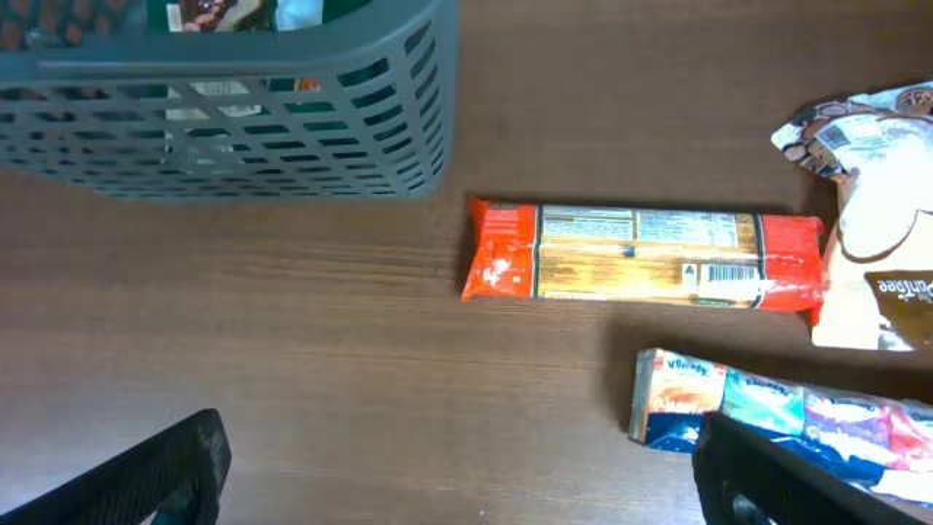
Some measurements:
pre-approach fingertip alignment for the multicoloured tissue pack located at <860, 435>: Right 10.7 inches, down 6.7 inches
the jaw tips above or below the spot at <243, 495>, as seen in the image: Above
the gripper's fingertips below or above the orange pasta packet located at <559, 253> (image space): Below
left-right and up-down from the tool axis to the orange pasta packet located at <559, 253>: Right 3.1 inches, down 3.5 inches
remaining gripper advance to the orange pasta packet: 11.7 inches
